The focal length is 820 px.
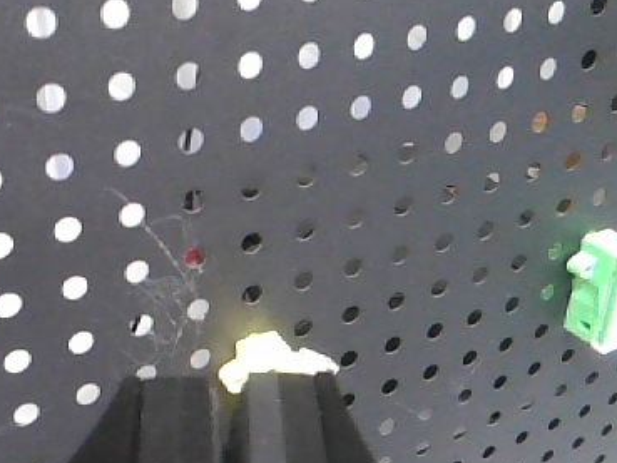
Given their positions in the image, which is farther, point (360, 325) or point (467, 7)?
point (360, 325)

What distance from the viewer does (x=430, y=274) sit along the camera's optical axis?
25.1 cm

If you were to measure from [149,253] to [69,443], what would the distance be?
0.056 m

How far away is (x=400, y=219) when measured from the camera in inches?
9.30

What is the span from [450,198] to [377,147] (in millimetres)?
35

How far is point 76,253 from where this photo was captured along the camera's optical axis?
0.190 metres

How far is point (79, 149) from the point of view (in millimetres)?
180

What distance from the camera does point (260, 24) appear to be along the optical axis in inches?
7.45

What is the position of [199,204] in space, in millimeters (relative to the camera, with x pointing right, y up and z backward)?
(-27, 7, -204)

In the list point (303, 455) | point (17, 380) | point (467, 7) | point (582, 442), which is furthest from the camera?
point (582, 442)

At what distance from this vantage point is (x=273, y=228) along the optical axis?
0.706ft

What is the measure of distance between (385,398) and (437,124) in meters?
0.090

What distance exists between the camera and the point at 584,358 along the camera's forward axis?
0.312 metres

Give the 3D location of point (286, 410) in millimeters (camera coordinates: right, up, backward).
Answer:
(-3, -22, -103)

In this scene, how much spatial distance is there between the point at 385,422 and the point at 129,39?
0.508 ft

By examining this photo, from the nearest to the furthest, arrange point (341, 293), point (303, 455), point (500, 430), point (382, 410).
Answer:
point (303, 455)
point (341, 293)
point (382, 410)
point (500, 430)

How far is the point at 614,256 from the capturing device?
0.882 feet

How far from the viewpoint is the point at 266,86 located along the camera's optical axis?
0.197m

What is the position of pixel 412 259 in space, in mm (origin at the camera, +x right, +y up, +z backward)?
(30, -8, -245)

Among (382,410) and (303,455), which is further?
(382,410)

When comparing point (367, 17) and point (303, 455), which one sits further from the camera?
point (367, 17)

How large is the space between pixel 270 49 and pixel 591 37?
103 millimetres

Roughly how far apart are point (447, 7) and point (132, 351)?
118 millimetres
